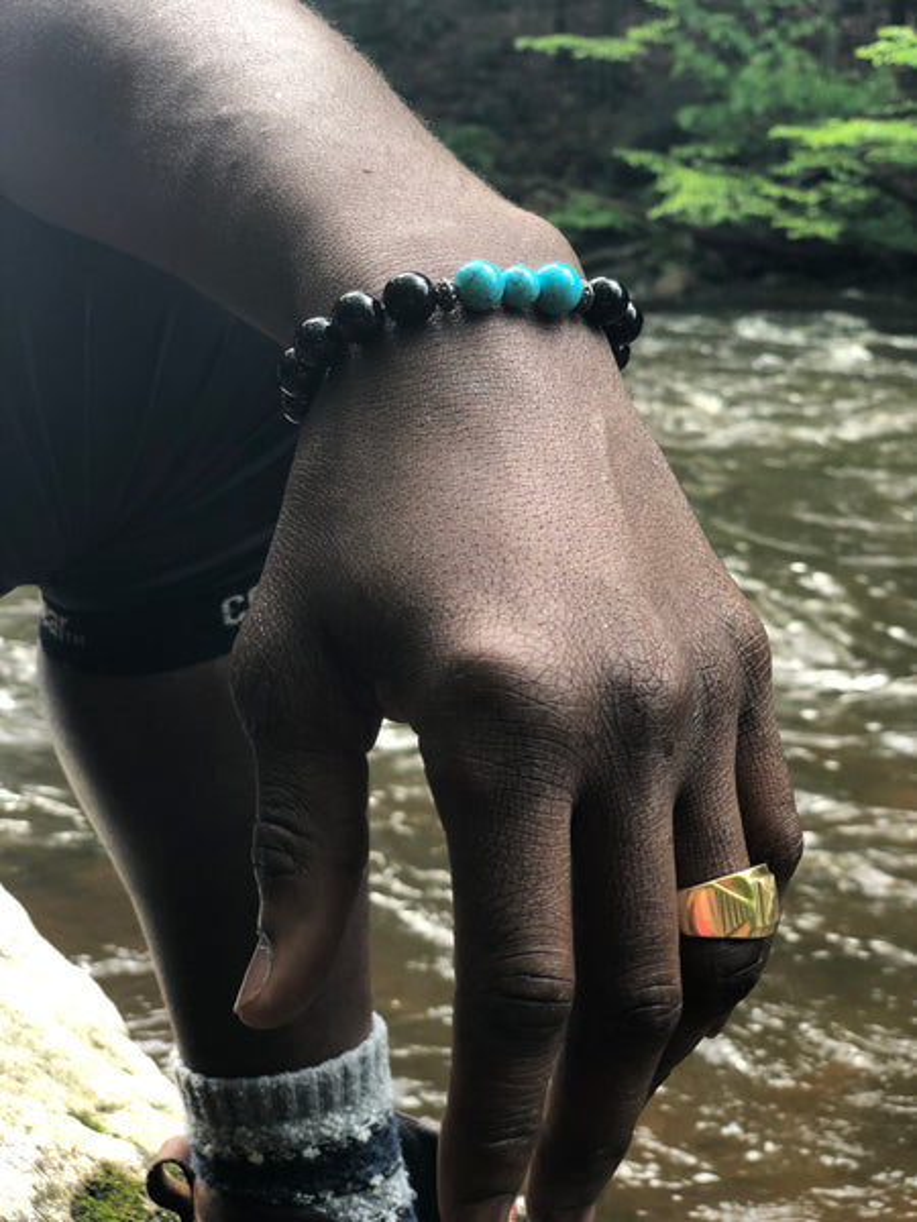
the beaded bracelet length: 8.0 cm.
